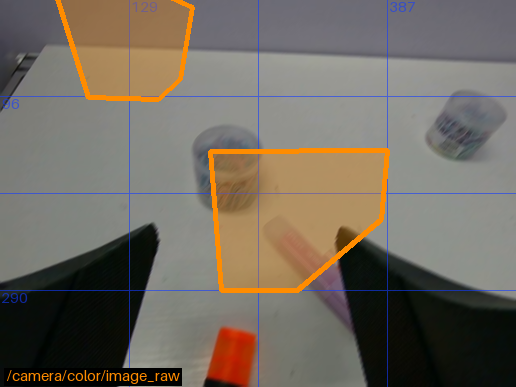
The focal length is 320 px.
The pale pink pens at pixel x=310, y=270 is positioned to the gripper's right.
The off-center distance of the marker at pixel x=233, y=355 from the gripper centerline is 0.009 m left.
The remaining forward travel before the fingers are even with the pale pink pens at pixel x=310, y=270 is 0.031 m.
